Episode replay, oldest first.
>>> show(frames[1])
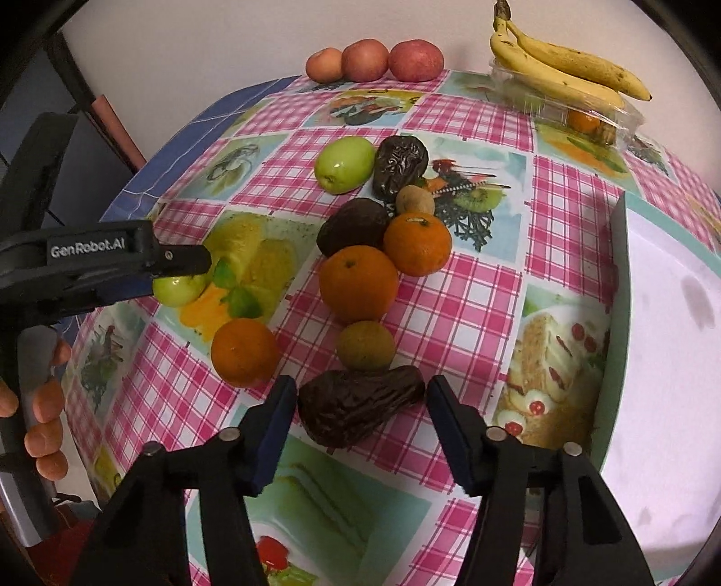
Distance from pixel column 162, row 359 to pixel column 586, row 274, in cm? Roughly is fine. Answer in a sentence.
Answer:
I get 29 cm.
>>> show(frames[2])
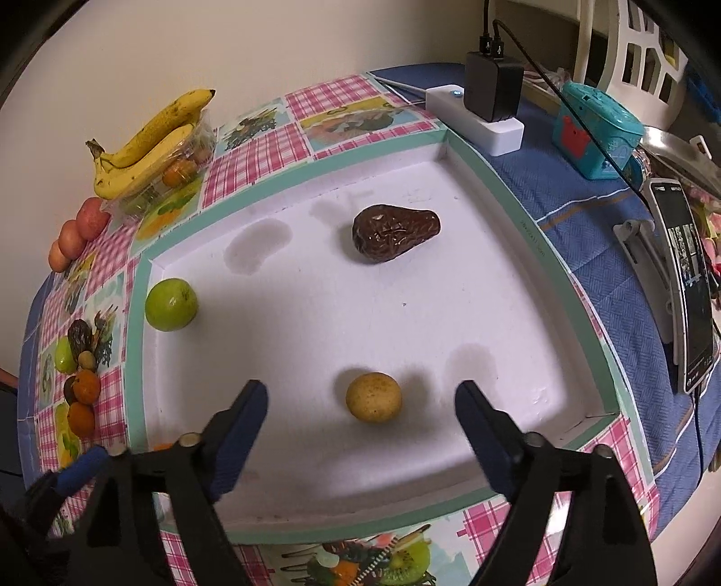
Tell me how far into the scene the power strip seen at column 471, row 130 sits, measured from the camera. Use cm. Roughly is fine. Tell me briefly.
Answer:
21 cm.
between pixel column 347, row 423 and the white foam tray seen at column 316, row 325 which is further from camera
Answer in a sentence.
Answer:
The white foam tray seen at column 316, row 325 is the more distant one.
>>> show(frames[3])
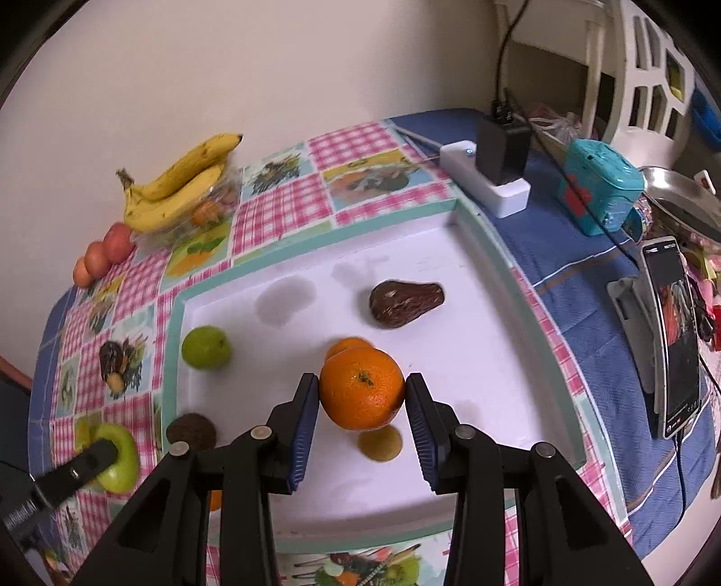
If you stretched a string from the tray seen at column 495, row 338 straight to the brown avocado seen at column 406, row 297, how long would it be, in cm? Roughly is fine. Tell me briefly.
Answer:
Looks like 7 cm.
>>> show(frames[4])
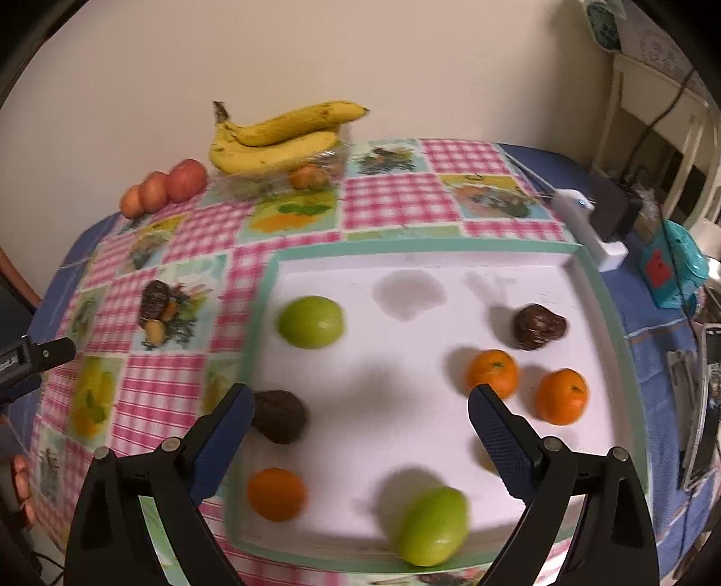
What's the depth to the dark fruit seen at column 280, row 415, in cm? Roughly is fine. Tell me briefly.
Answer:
Around 15 cm.
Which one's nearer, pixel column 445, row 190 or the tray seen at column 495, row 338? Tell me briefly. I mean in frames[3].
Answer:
Closer: the tray seen at column 495, row 338
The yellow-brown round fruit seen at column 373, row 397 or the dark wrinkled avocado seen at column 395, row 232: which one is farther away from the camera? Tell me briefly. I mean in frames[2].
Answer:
Probably the dark wrinkled avocado.
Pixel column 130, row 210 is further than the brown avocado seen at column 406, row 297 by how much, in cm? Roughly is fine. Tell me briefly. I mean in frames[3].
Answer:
10 cm farther.
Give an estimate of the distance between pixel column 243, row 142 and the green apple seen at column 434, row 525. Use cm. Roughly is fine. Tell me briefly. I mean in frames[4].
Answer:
Just about 43 cm.
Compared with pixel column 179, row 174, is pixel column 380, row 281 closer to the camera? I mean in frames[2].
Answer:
Yes
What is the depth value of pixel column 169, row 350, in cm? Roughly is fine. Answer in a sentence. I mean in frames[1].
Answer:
Pixel column 169, row 350 sits about 17 cm away.
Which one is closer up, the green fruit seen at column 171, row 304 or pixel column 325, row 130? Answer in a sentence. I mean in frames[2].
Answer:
The green fruit seen at column 171, row 304 is closest.
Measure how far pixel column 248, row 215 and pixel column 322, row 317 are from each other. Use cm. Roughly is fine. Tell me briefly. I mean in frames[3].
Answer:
Approximately 20 cm.
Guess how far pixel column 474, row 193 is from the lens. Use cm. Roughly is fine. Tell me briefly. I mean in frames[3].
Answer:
26 cm or so.
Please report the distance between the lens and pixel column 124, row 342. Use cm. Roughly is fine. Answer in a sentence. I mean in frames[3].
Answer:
It's 27 cm away.
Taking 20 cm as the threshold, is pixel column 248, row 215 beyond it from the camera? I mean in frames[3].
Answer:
Yes
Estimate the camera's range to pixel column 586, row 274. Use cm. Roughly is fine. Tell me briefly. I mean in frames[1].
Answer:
About 13 cm from the camera.
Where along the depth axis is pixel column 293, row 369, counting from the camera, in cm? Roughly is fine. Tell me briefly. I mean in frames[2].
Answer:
Somewhere near 16 cm.
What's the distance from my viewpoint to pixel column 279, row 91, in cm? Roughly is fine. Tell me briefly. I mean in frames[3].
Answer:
Approximately 33 cm.
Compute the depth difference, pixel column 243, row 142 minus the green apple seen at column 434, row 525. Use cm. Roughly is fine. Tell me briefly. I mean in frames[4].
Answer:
Just about 20 cm.
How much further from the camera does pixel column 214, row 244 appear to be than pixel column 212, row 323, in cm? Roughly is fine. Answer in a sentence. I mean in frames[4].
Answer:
That's about 6 cm.
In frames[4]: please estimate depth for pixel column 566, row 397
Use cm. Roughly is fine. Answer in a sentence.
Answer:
I'd say 13 cm.
